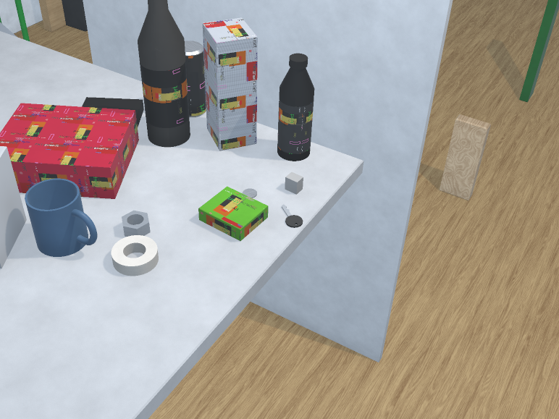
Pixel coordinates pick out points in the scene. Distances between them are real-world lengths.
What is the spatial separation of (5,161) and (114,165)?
0.172 meters

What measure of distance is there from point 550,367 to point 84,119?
1506 millimetres

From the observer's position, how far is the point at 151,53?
1094 mm

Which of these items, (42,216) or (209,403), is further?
(209,403)

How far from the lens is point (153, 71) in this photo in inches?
43.88

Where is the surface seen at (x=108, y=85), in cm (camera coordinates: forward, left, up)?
(136.7, 34.2, 24.8)

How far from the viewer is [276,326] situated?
6.752 feet

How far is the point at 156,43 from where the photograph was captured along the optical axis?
1.086 metres

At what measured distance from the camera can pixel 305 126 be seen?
1.147 meters

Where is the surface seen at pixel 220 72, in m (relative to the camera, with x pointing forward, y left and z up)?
(1.107, 0.096, 0.222)

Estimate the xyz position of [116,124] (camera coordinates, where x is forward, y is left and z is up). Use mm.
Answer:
(1144, 273, 142)

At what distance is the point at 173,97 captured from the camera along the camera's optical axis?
1149mm

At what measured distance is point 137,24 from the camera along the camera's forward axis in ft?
5.690

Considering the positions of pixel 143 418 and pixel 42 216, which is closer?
pixel 143 418

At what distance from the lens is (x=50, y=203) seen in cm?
100.9

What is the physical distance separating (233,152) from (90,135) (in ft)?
0.799

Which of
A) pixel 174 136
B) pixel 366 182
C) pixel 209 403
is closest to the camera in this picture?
pixel 174 136

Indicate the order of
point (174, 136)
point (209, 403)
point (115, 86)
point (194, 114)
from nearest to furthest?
point (174, 136) → point (194, 114) → point (115, 86) → point (209, 403)

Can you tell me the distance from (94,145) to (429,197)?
5.582 ft

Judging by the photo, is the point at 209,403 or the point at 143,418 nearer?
the point at 143,418

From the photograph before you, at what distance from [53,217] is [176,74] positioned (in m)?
0.331

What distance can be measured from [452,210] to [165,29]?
5.477 feet

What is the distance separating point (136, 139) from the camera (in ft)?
3.947
